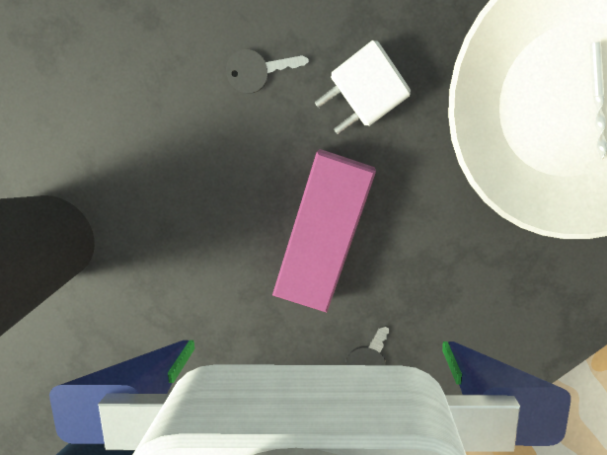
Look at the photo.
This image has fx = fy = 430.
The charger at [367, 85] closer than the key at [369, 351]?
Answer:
Yes.
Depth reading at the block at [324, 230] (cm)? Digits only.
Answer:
25.7
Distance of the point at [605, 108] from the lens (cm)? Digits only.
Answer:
23.7
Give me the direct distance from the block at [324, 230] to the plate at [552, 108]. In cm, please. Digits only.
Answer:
15.4
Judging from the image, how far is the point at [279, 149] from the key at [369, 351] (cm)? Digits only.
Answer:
15.0
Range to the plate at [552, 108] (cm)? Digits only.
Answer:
24.1
